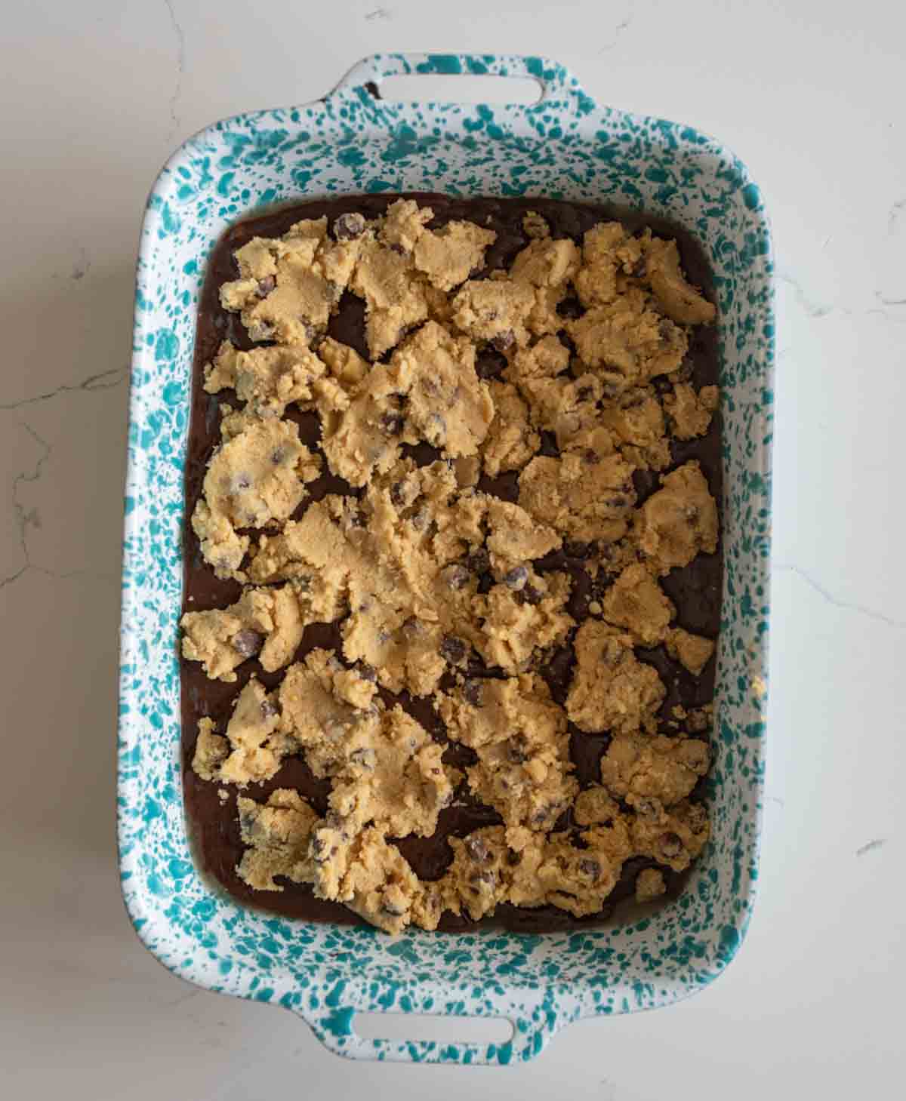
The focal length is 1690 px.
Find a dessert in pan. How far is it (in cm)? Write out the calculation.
Pixel: (452, 564)
Edge pixels: (441, 927), (463, 201)
Apparent size = sqrt((463 - 441)**2 + (927 - 201)**2) = 726 px
Physical size ~ 29.8 cm
Distance from the camera = focal length * physical size / apparent size = 1690 * 29.8 / 726 = 69.4 cm
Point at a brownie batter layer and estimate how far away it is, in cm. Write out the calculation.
Pixel: (220, 595)
Edge pixels: (363, 919), (489, 198)
Apparent size = sqrt((489 - 363)**2 + (919 - 198)**2) = 732 px
Physical size ~ 30.3 cm
Distance from the camera = focal length * physical size / apparent size = 1690 * 30.3 / 732 = 70.0 cm
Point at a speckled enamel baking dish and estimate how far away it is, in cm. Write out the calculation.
Pixel: (150, 556)
Edge pixels: (420, 1057), (451, 63)
Apparent size = sqrt((451 - 420)**2 + (1057 - 63)**2) = 994 px
Physical size ~ 39.6 cm
Distance from the camera = focal length * physical size / apparent size = 1690 * 39.6 / 994 = 67.3 cm
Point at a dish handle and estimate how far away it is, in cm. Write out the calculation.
Pixel: (441, 1050)
Edge pixels: (282, 1003), (575, 1016)
Apparent size = sqrt((575 - 282)**2 + (1016 - 1003)**2) = 293 px
Physical size ~ 11.3 cm
Distance from the camera = focal length * physical size / apparent size = 1690 * 11.3 / 293 = 65.2 cm
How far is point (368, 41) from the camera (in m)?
0.727
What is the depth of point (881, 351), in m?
0.730
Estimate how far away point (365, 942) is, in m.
0.695
